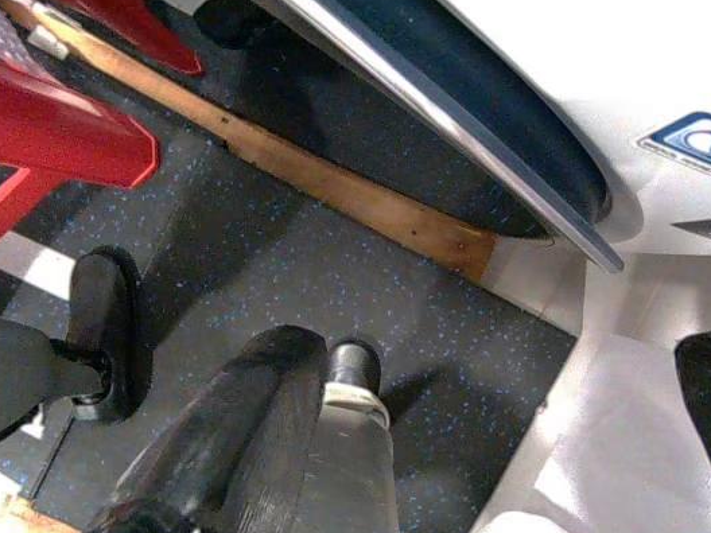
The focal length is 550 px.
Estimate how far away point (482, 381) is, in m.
0.624
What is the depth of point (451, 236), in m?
0.652
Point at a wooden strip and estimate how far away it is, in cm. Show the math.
Pixel: (457, 245)
Edges: (72, 51), (487, 259)
Span in pixels = sqrt((487 - 72)**2 + (259 - 51)**2) = 464 px
Physical span ~ 53.7 cm
Distance = focal length * physical span / span in pixels = 550 * 53.7 / 464 = 63.7 cm
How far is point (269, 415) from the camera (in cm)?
6.8
